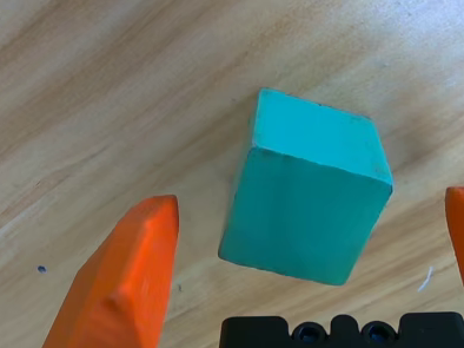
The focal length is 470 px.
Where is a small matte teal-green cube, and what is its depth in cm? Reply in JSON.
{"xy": [312, 194], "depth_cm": 12.4}
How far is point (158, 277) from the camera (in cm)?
11.6
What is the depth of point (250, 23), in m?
0.140
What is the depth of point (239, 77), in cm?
14.9
